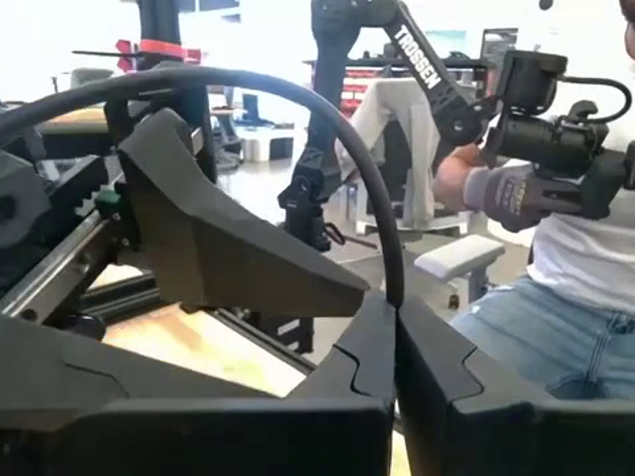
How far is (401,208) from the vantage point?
6.009ft

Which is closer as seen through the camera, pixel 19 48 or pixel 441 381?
pixel 441 381

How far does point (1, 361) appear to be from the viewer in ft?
0.260

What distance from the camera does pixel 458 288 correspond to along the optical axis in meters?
2.085

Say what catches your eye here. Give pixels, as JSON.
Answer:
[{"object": "thin black cable", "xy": [351, 134]}]

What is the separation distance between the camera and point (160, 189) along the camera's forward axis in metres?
0.118

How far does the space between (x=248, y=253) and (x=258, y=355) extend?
0.372m

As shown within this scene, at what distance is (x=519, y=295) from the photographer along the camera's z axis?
2.435ft

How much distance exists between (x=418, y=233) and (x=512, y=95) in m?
1.503

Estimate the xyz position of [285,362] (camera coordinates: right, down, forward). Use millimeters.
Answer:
(-33, 132, 456)

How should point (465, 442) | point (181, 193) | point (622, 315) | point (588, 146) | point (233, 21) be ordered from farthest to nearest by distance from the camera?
point (233, 21), point (622, 315), point (588, 146), point (181, 193), point (465, 442)

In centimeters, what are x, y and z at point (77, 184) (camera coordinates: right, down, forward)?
(-7.1, -1.6, 13.3)

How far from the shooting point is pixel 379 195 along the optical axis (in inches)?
3.73

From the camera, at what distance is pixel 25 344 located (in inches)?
3.24

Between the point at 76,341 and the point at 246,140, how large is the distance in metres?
4.377

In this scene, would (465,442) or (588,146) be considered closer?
(465,442)

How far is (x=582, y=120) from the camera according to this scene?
1.518ft
